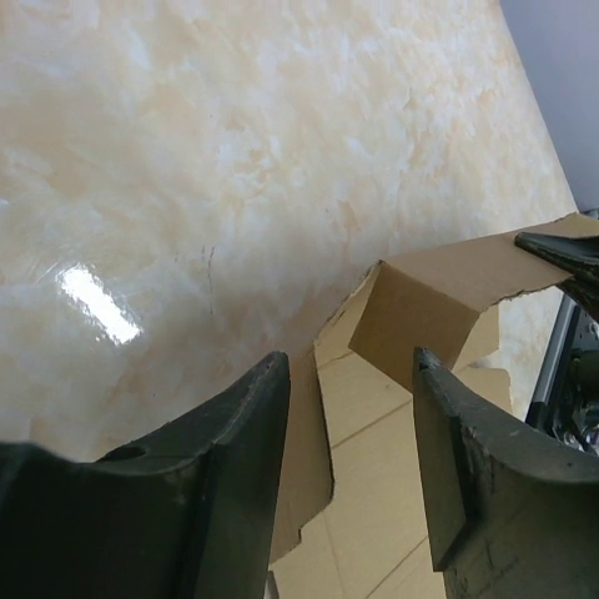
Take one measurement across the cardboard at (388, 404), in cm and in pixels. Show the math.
Real span: about 20.9 cm
Endpoints: (276, 575), (502, 234)
Apparent span = sqrt((502 - 276)^2 + (575 - 234)^2) = 409 px
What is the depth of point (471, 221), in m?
0.442
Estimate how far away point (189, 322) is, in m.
0.224
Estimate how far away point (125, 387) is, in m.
0.199
